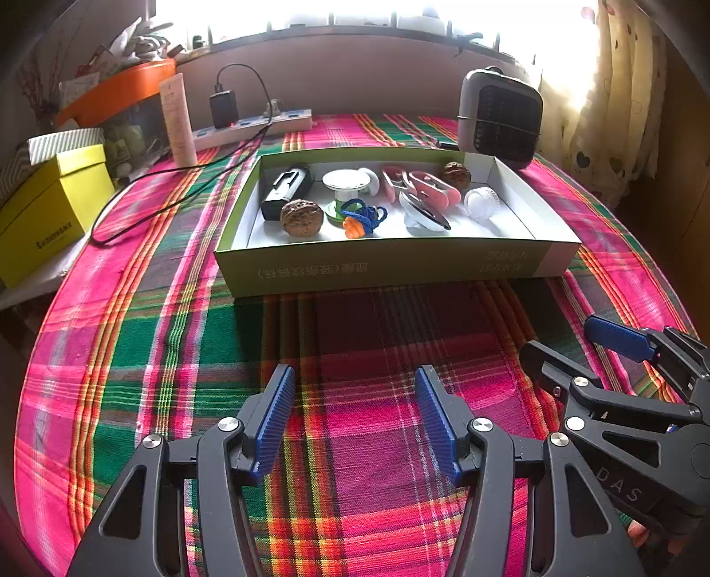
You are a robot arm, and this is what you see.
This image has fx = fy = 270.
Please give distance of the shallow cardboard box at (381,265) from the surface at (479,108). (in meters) 0.276 metres
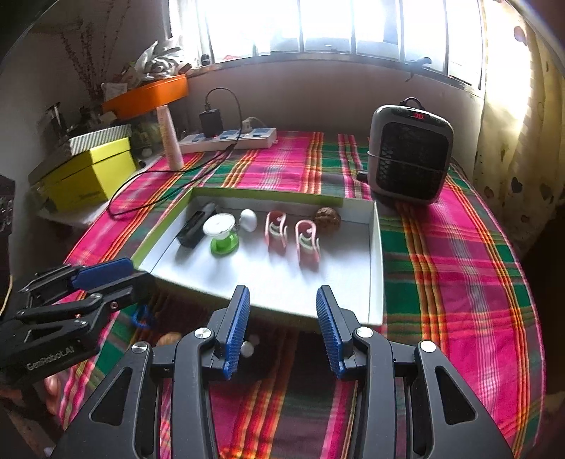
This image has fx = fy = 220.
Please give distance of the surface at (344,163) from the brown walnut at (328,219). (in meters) 0.199 metres
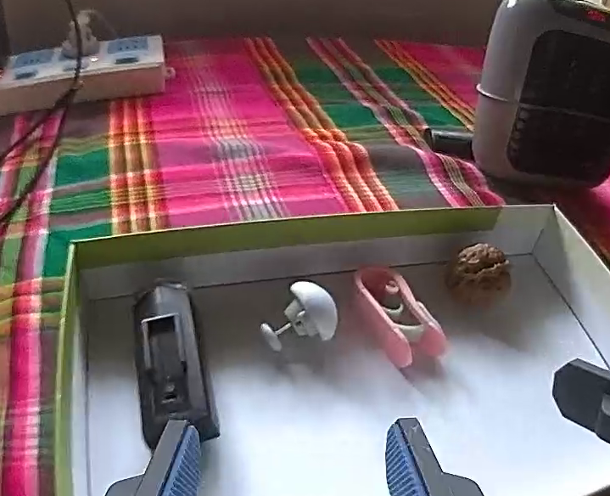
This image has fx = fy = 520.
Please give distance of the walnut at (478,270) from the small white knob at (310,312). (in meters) 0.084 metres
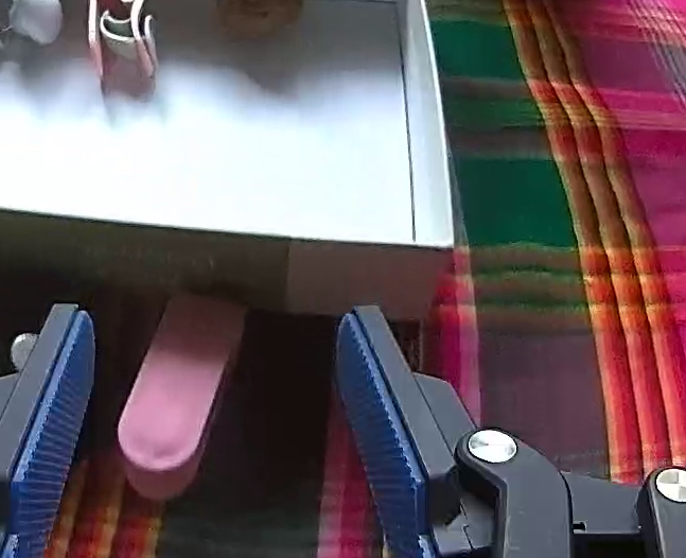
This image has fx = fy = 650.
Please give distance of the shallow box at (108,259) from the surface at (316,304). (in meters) 0.054 metres
